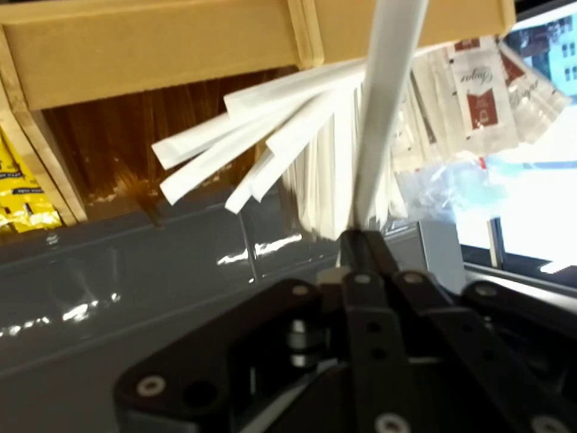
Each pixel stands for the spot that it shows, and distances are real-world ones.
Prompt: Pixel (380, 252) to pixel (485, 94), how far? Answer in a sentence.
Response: Measured point to point, pixel (380, 252) and pixel (485, 94) are 242 millimetres apart.

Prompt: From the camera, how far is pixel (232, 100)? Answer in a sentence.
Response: The distance between the lens and pixel (232, 100) is 253 millimetres.

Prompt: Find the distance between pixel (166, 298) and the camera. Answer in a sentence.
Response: Pixel (166, 298) lies at roughly 496 millimetres from the camera.

